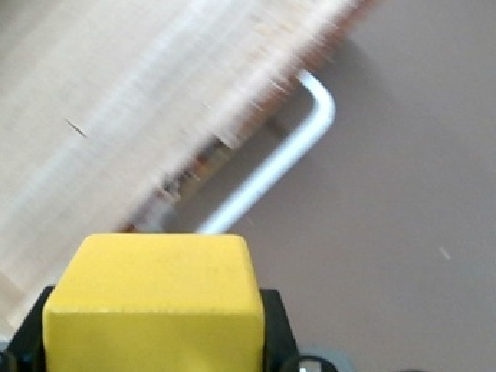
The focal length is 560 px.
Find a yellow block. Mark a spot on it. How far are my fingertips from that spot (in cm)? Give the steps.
Where the fingertips would meet: pixel (165, 319), depth: about 16.4 cm
Yellow block: pixel (155, 331), depth: about 12.1 cm
Ahead = object depth - fingertip depth = 12.1 - 16.4 = -4.3 cm
Right of the fingertips: about 0.1 cm
Down from the fingertips: about -1.3 cm
Distance = sqrt(ahead^2 + right^2 + down^2) = sqrt((-4.3)^2 + 0.1^2 + (-1.3)^2) = 4.5 cm
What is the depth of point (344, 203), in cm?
46.7
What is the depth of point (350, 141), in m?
0.47
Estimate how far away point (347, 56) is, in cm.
46.3
